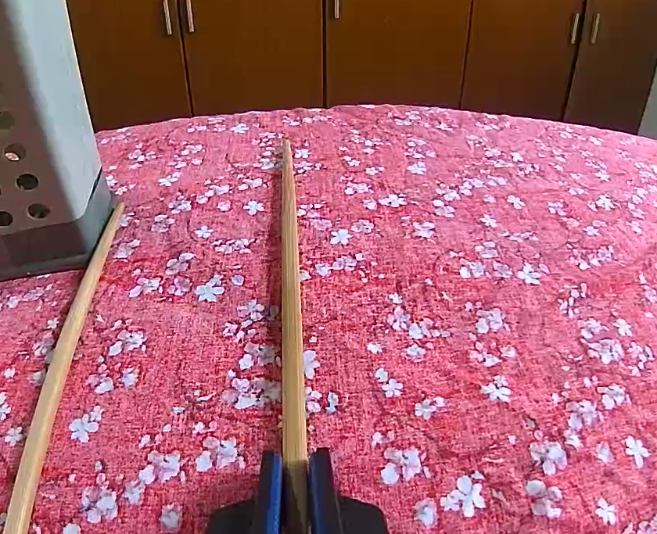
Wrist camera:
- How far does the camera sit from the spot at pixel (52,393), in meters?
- 0.134 m
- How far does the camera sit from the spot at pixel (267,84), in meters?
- 1.308 m
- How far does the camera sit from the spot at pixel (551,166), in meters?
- 0.276 m
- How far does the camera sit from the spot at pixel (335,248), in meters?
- 0.200 m
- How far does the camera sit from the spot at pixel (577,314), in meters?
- 0.177 m
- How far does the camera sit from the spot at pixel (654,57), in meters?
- 1.307 m
